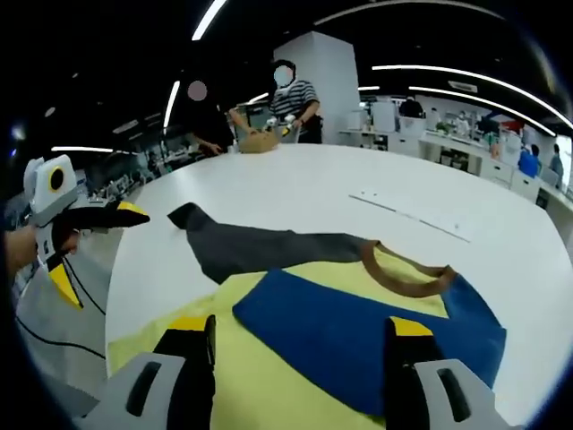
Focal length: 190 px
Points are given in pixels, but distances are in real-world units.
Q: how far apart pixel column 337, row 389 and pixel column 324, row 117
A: about 275.2 centimeters
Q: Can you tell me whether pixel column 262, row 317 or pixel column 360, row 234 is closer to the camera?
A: pixel column 262, row 317
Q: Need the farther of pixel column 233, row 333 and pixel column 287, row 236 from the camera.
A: pixel column 287, row 236
